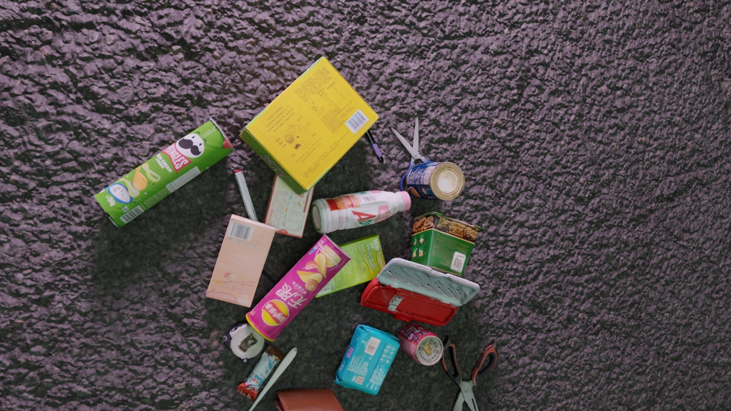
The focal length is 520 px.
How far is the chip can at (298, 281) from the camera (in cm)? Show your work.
Opposite edges: (337, 245), (256, 331)
True span across the line of sight: about 21.9 cm
Apparent span = sqrt((337 - 256)^2 + (331 - 245)^2) = 118 px
Distance = focal length * true span / apparent span = 520 * 21.9 / 118 = 96.5 cm
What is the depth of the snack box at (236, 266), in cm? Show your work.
Opposite edges: (254, 220), (227, 302)
True span across the line of sight: about 15.7 cm
Apparent span = sqrt((254 - 227)^2 + (302 - 220)^2) = 86 px
Distance = focal length * true span / apparent span = 520 * 15.7 / 86 = 94.9 cm
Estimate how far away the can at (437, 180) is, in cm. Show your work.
Opposite edges: (403, 177), (464, 183)
True span across the line of sight: about 12.1 cm
Apparent span = sqrt((464 - 403)^2 + (183 - 177)^2) = 61 px
Distance = focal length * true span / apparent span = 520 * 12.1 / 61 = 103.1 cm
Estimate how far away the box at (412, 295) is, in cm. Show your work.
Opposite edges: (360, 304), (479, 286)
True span across the line of sight: about 24.0 cm
Apparent span = sqrt((479 - 360)^2 + (304 - 286)^2) = 120 px
Distance = focal length * true span / apparent span = 520 * 24.0 / 120 = 104.0 cm
